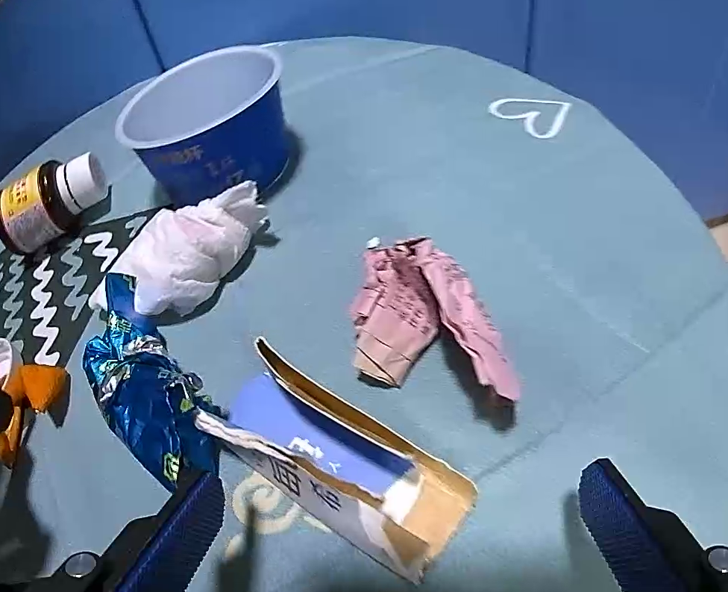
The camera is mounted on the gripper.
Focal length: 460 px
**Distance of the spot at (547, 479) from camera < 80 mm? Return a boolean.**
False

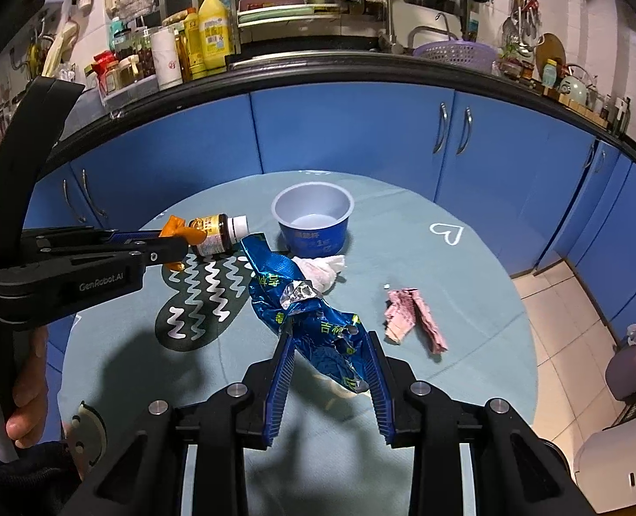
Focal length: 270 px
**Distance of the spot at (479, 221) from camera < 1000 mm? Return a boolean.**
True

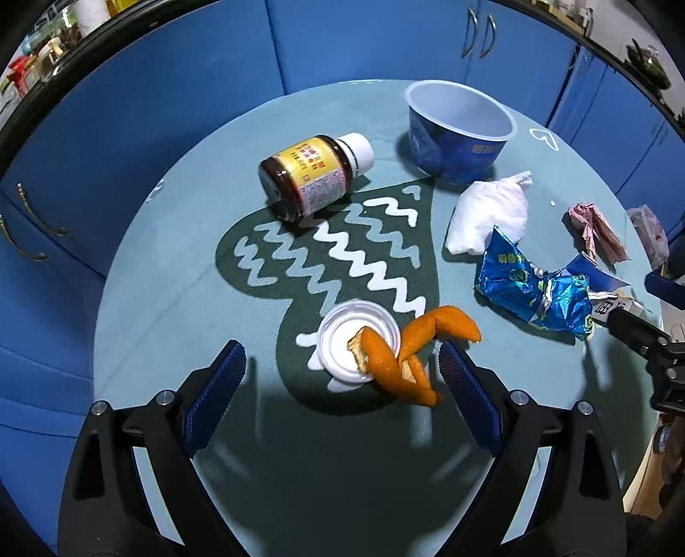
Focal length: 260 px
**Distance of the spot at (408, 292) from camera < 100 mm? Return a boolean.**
False

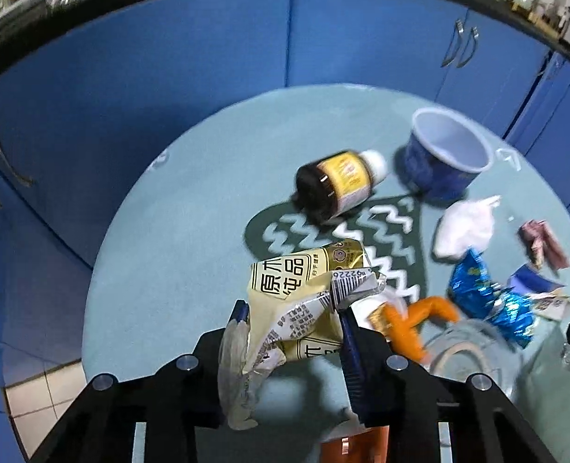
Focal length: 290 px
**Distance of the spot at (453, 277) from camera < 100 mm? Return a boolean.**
False

